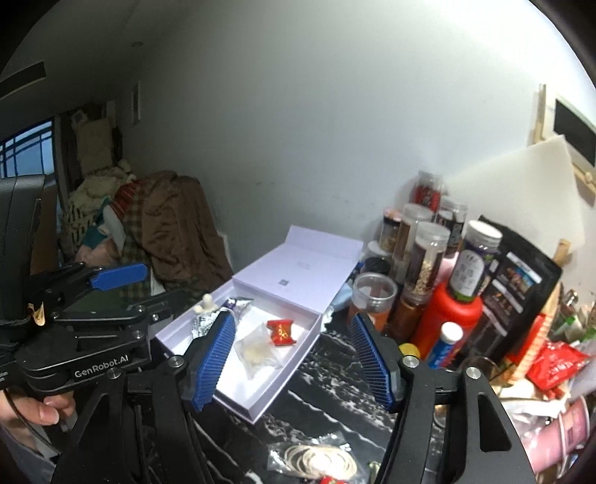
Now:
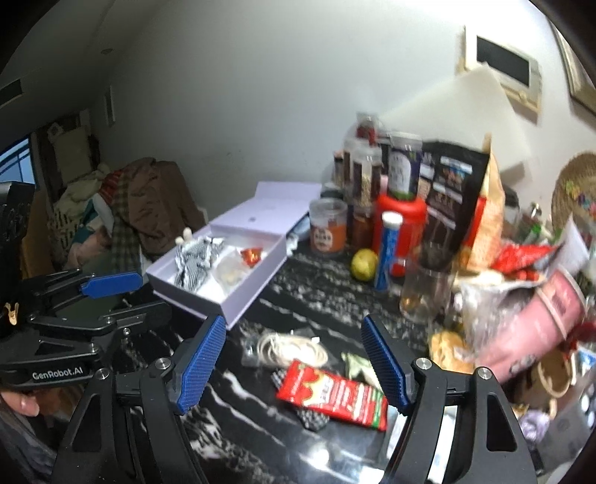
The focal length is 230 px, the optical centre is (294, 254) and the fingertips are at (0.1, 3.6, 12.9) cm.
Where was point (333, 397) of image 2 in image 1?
out of view
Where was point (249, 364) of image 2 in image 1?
[275, 468]
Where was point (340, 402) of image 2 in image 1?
out of view
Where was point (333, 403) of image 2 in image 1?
out of view
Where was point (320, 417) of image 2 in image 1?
out of view
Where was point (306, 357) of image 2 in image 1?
[336, 471]
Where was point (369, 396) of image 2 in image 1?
out of view
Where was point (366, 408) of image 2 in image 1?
out of view
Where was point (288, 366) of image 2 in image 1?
[317, 478]
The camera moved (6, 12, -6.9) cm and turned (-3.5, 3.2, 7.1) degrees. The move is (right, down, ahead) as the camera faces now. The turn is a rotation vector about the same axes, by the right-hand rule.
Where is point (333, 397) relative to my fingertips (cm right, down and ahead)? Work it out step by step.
Same point in image 1: out of view, so can't triangulate
Estimated depth ≈ 21.4 cm
Right of the camera ≈ 4.4 cm
Down from the camera ≈ 15.7 cm
From the fingertips = (right, down, depth) − fingertips = (4.4, 15.7, 21.4) − (0.1, 3.6, 12.9) = (4.3, 12.1, 8.5) cm
Is that point where the fingertips would close? no
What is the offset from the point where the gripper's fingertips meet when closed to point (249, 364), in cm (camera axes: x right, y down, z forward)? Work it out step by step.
Same point in image 1: (275, 468)
Lens distortion: too large to triangulate
Estimated depth ≈ 29.1 cm
Right of the camera ≈ -6.2 cm
Down from the camera ≈ 15.5 cm
From the fingertips = (right, down, depth) − fingertips = (-6.2, 15.5, 29.1) − (0.1, 3.6, 12.9) = (-6.3, 11.9, 16.2) cm
Is that point where the fingertips would close? no
